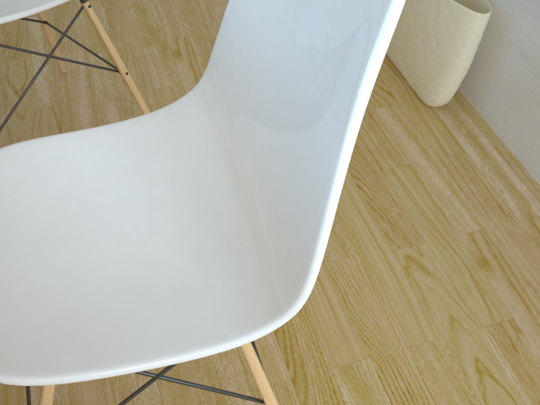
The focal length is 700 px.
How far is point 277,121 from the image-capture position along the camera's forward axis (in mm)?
869

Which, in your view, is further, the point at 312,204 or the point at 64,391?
the point at 64,391

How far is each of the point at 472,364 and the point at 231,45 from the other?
2.49ft

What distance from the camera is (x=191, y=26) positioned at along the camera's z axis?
2083 millimetres

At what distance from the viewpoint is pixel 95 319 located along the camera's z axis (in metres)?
0.82

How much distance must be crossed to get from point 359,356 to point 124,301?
24.0 inches

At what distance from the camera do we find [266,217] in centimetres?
88

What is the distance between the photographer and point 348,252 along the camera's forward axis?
4.90ft

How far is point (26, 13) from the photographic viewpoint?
124 cm

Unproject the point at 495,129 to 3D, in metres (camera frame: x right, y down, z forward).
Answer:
(0.57, -0.19, 1.77)

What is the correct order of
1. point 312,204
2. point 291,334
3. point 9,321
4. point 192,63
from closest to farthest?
1. point 312,204
2. point 9,321
3. point 291,334
4. point 192,63

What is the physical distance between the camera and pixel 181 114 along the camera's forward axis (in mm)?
1034

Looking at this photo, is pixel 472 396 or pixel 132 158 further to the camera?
pixel 472 396

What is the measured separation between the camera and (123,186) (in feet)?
3.20

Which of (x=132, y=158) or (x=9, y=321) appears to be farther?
(x=132, y=158)

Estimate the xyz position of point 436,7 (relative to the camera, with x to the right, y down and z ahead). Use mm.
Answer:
(400, -468, 1660)

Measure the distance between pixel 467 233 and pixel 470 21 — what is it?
1.59ft

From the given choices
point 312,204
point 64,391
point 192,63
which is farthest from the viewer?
point 192,63

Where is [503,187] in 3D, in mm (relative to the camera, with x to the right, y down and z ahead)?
(545, -36, 1642)

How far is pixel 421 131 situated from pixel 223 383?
84 cm

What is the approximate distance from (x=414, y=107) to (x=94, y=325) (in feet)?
4.09

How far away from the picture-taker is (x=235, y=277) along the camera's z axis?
0.85m

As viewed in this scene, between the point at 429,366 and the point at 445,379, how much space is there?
35 mm
